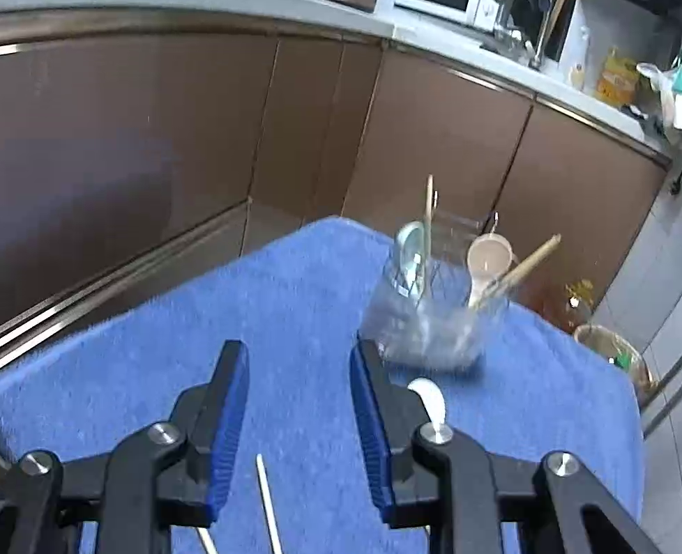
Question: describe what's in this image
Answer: A black two-jaw gripper with blue pads reaches over a blue cloth-covered surface holding a clear container of utensils, with brown kitchen cabinets behind.

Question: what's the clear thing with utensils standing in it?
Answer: a transparent utensil holder

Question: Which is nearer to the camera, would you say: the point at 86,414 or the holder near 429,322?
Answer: The nearer one is the point at 86,414.

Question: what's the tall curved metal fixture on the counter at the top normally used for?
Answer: running water into the sink

